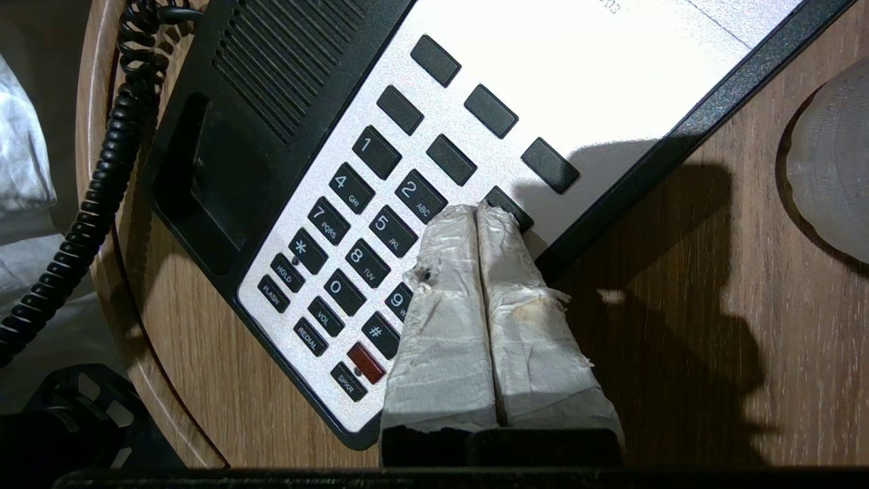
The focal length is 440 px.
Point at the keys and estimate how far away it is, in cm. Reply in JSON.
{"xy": [394, 232], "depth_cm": 14.7}
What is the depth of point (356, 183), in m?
0.149
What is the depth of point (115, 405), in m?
0.425
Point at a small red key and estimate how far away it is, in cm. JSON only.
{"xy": [367, 362], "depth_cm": 16.4}
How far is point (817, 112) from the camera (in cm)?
11.3
